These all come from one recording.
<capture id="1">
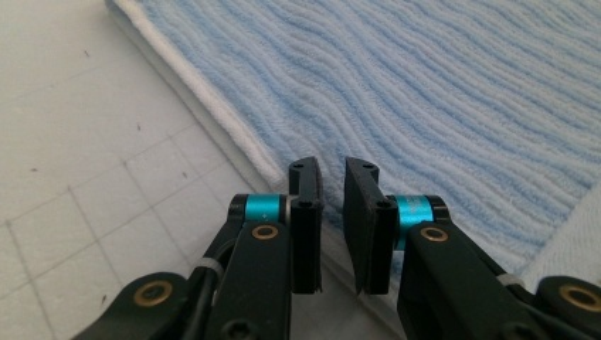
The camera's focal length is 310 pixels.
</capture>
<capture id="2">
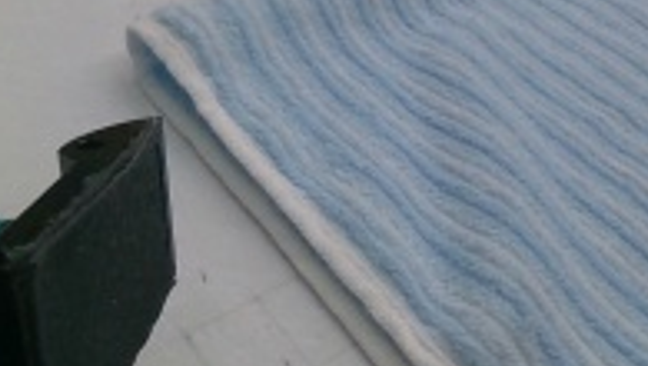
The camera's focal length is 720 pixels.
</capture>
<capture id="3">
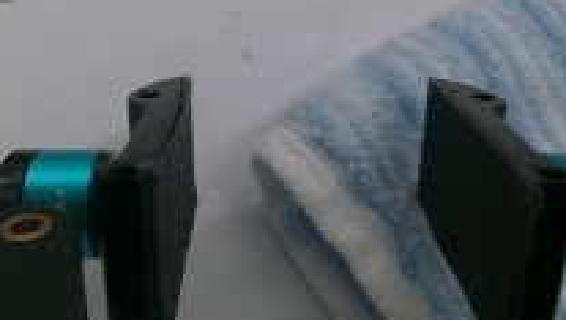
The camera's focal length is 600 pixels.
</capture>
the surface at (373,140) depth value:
10.2 cm
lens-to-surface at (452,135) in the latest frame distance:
9.0 cm
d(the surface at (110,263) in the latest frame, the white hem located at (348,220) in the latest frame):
3.8 cm
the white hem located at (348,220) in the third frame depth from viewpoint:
9.4 cm
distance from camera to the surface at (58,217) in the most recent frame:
6.9 cm
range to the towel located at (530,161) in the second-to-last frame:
24.5 cm
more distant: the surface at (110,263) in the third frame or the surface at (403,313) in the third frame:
the surface at (403,313) in the third frame
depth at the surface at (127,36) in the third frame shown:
13.1 cm
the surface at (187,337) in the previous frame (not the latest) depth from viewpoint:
17.4 cm
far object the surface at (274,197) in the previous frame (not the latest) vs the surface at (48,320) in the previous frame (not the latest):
the surface at (274,197) in the previous frame (not the latest)
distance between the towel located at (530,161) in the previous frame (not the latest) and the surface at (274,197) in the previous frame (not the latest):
9.4 cm
